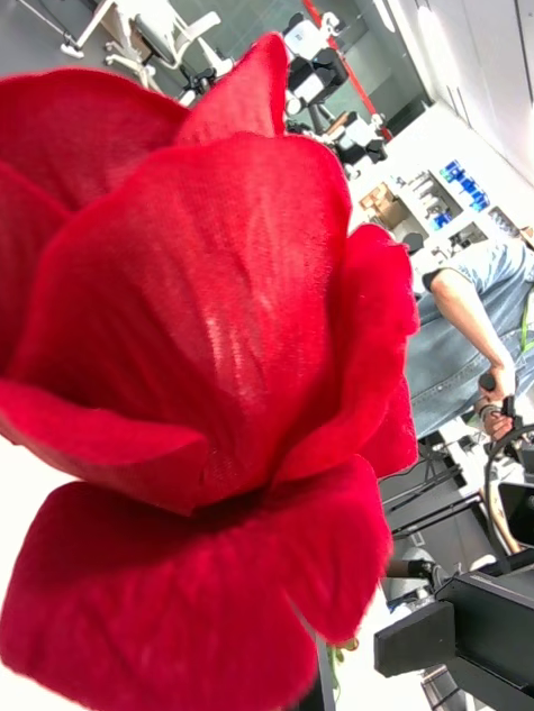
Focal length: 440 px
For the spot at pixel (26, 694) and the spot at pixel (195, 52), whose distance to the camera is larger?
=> spot at pixel (195, 52)
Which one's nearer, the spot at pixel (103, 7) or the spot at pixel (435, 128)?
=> spot at pixel (103, 7)
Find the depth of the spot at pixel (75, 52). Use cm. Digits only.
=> 353
